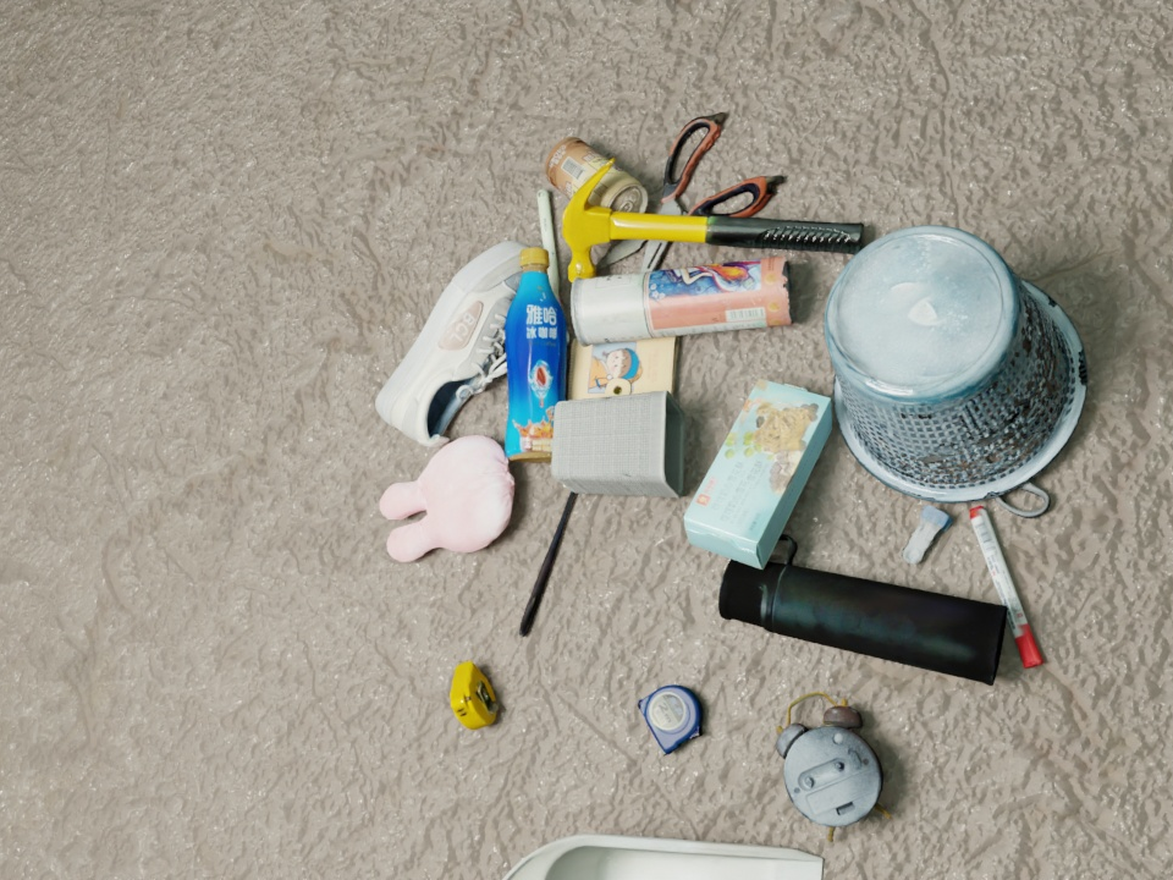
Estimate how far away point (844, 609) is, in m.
0.955
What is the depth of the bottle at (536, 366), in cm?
114.8
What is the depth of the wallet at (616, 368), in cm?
115.3
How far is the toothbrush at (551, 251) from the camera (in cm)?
121.5
